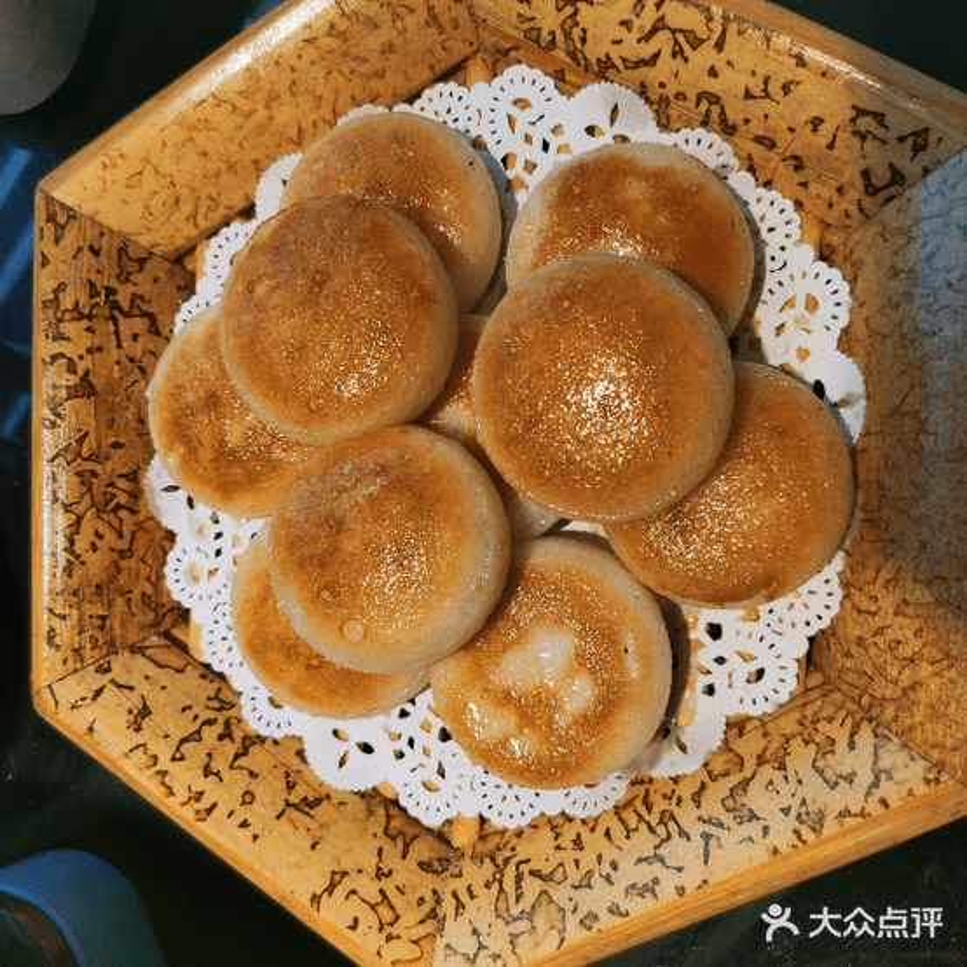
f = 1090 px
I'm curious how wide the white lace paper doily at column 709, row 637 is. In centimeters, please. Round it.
18 centimeters, roughly.
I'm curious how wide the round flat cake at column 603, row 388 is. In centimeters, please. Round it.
6 centimeters, roughly.
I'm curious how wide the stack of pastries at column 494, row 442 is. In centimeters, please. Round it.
14 centimeters, roughly.
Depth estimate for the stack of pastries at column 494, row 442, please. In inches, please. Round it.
Close to 9 inches.
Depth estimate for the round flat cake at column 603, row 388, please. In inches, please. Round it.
9 inches, roughly.
